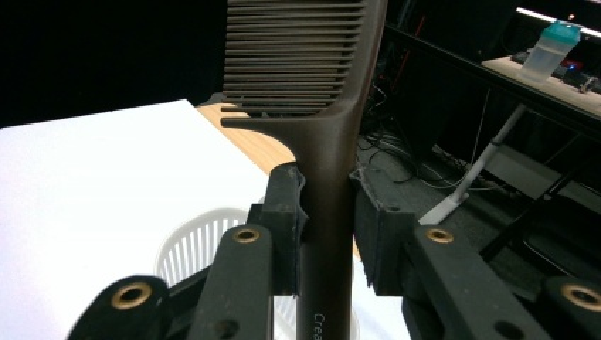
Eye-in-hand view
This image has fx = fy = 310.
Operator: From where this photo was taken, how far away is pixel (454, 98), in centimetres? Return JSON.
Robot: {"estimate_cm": 143.1}
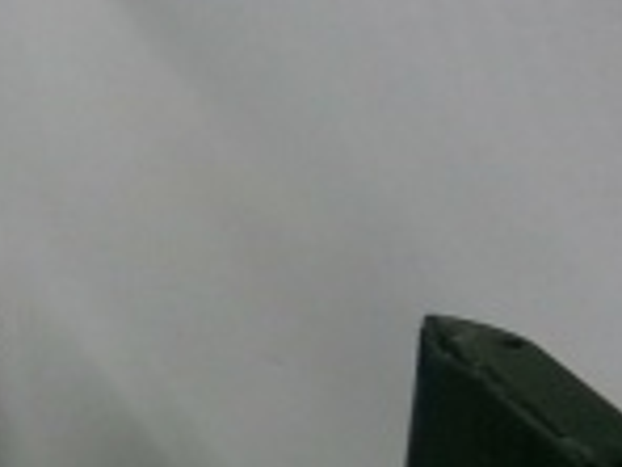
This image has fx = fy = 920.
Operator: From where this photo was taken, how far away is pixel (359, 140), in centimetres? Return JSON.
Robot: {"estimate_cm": 16.4}
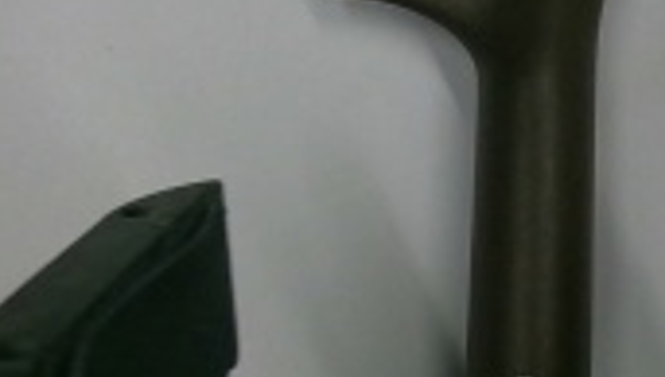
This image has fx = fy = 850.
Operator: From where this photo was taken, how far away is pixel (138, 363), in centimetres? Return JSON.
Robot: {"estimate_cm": 7.8}
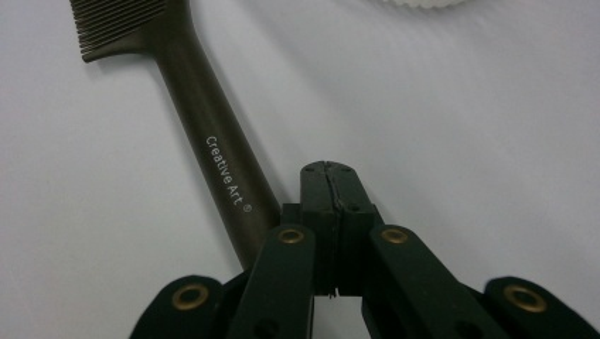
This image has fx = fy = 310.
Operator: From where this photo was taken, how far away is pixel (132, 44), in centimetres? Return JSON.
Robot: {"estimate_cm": 12.3}
